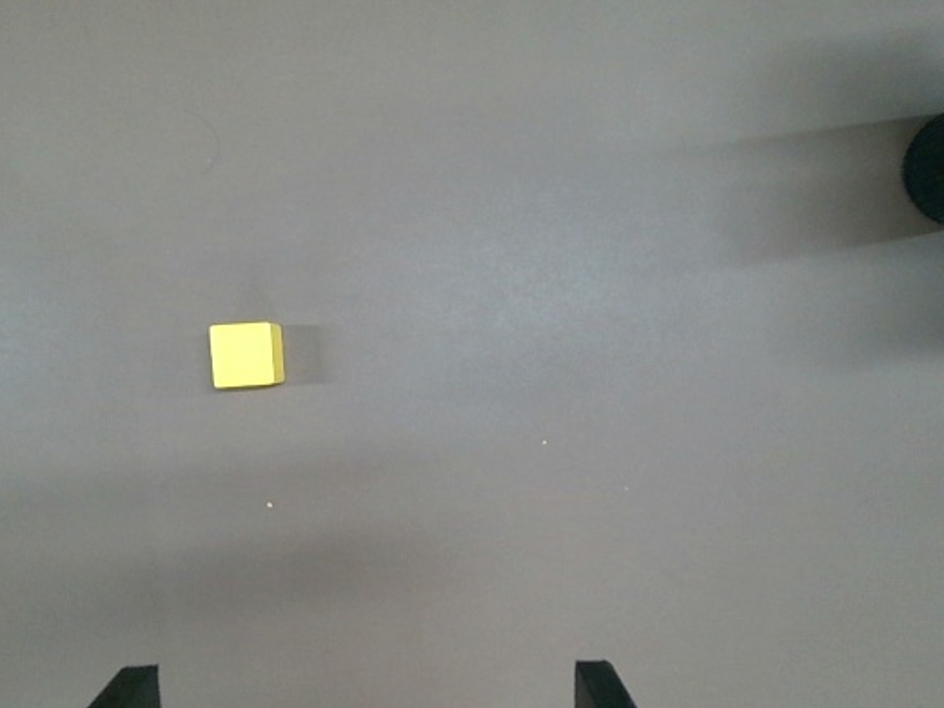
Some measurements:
Query: What is the lateral distance, with direction, from the gripper tips to the yellow block?
[1] right: 11.8 cm [2] left: 11.8 cm
Result: 2
Query: Tell me the distance from the camera to the yellow block.
[1] 224.7 cm [2] 112.1 cm [3] 55.9 cm
Result: 3
Query: What vertical offset, in the gripper frame, lies between the yellow block and the gripper's approach axis?
[1] up: 7.0 cm [2] down: 7.0 cm
Result: 1
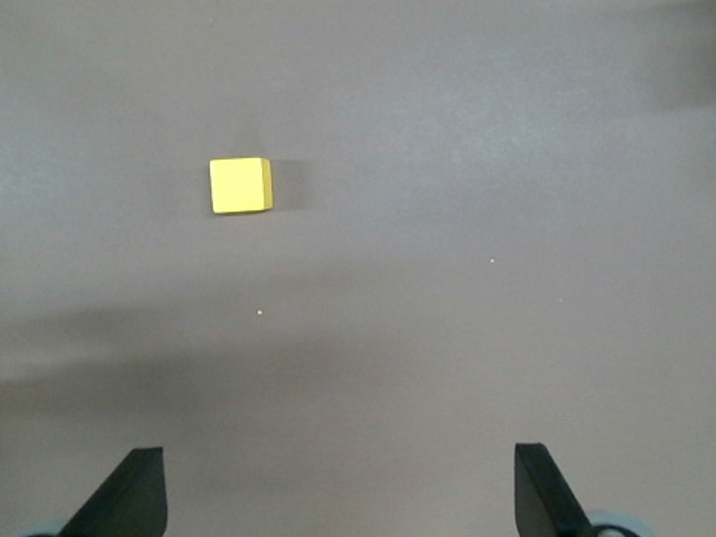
Query: What is the lateral distance, with direction, from the gripper tips to the yellow block?
[1] right: 11.5 cm [2] left: 11.5 cm
Result: 2
Query: Tell me the distance from the camera to the yellow block.
[1] 108.3 cm [2] 55.7 cm
Result: 2
Query: What vertical offset, in the gripper frame, lies between the yellow block and the gripper's approach axis?
[1] up: 7.0 cm [2] down: 7.0 cm
Result: 1
